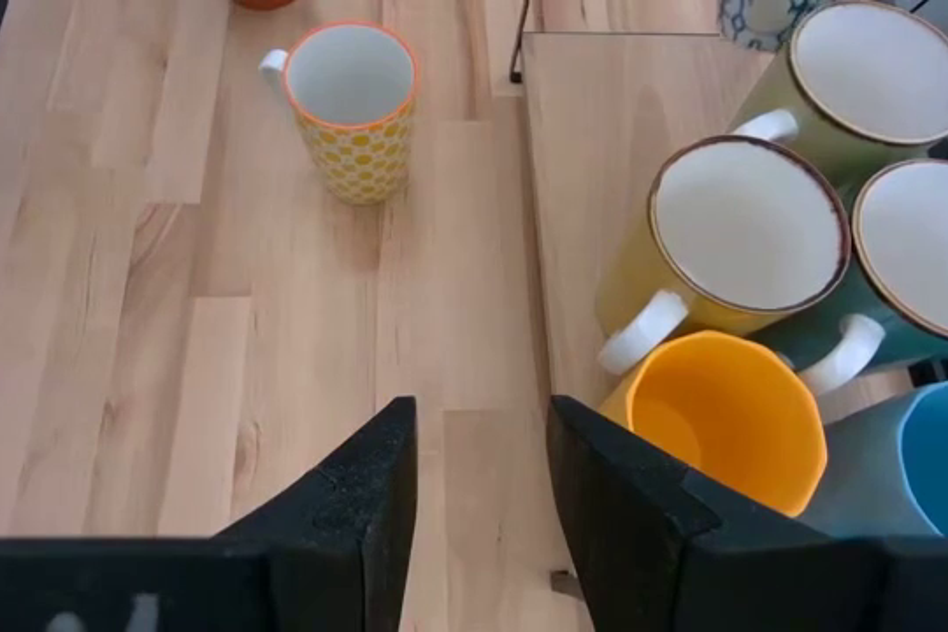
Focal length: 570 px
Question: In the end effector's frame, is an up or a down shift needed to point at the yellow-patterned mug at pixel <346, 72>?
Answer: It's up.

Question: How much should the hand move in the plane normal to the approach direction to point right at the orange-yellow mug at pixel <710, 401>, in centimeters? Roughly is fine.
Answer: Move 14 cm right and 10 cm down.

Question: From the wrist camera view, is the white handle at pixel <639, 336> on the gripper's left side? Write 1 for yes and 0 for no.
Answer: 0

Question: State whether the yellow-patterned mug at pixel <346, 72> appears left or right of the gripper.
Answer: Left, judging by the image.

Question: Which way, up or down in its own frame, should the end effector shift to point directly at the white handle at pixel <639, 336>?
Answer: You'd move down.

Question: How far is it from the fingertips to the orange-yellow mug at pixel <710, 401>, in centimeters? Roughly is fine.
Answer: My estimate: 25 cm.

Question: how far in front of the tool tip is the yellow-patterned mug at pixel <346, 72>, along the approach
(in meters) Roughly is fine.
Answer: Around 0.33 m forward.

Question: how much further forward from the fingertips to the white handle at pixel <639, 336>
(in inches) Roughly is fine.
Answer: I'd say 6 in.

